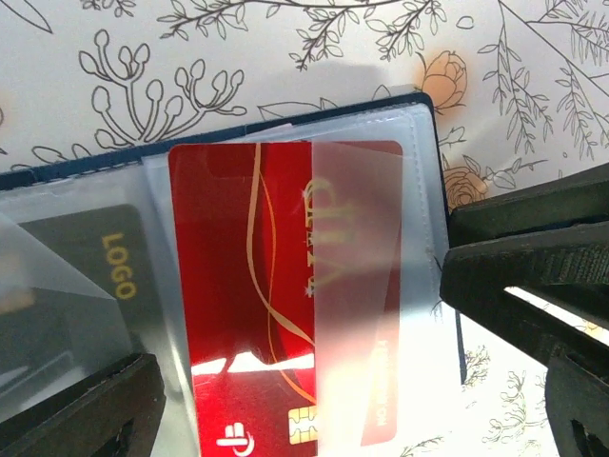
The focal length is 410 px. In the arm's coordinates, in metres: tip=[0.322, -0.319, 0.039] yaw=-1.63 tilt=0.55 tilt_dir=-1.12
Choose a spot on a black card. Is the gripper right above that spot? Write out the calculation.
Black card: pixel (47, 305)
Going straight down, the gripper lands at: (325, 347)
Error right in the picture ≈ -0.061 m
Error up in the picture ≈ 0.018 m
Picture right, in the arm's axes = (cos(yaw), sin(yaw)) = (cos(-1.63), sin(-1.63)) = (-0.059, -0.998)
Picture up, in the arm's axes = (-sin(yaw), cos(yaw)) = (0.998, -0.059)
Move = error right × picture right + error up × picture up = -0.061 × (-0.059, -0.998) + 0.018 × (0.998, -0.059) = (0.022, 0.060) m
New position = tip + move = (0.322, -0.319) + (0.022, 0.060) = (0.344, -0.259) m
Distance to move = √(0.022² + 0.060²) = 0.064 m
Lined up (within 0.02 m)? 0.064 ≥ 0.02, so no
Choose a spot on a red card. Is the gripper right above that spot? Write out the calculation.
Red card: pixel (265, 286)
Going straight down, the gripper lands at: (325, 347)
Error right in the picture ≈ -0.016 m
Error up in the picture ≈ 0.019 m
Picture right, in the arm's axes = (cos(yaw), sin(yaw)) = (cos(-1.63), sin(-1.63)) = (-0.059, -0.998)
Picture up, in the arm's axes = (-sin(yaw), cos(yaw)) = (0.998, -0.059)
Move = error right × picture right + error up × picture up = -0.016 × (-0.059, -0.998) + 0.019 × (0.998, -0.059) = (0.020, 0.015) m
New position = tip + move = (0.322, -0.319) + (0.020, 0.015) = (0.342, -0.304) m
Distance to move = √(0.020² + 0.015²) = 0.025 m
Lined up (within 0.02 m)? 0.025 ≥ 0.02, so no
